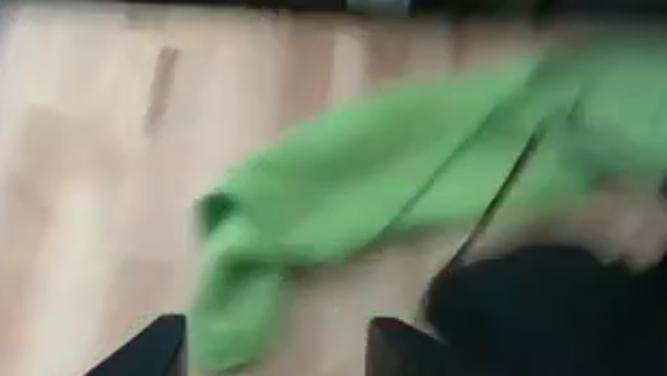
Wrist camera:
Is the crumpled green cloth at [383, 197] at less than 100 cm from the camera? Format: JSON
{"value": true}

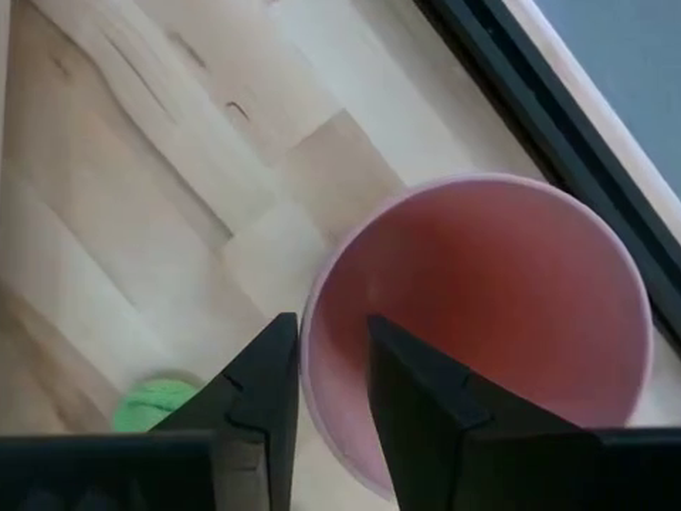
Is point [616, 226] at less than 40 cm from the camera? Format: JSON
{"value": true}

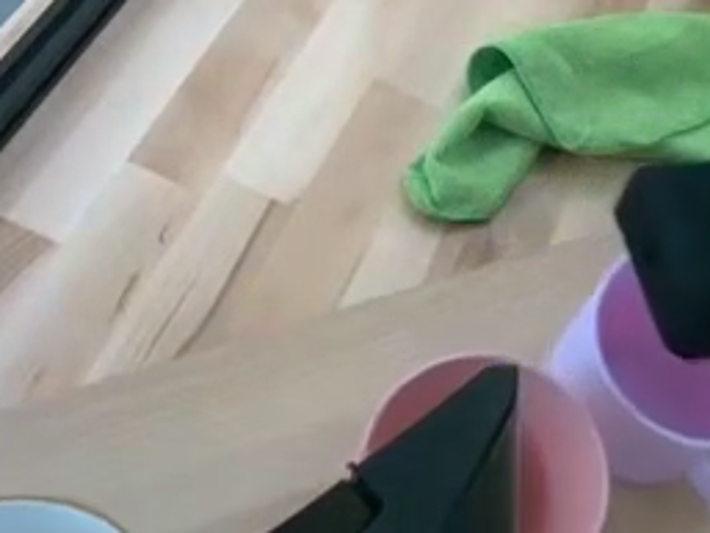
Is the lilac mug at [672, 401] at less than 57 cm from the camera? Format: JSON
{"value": true}

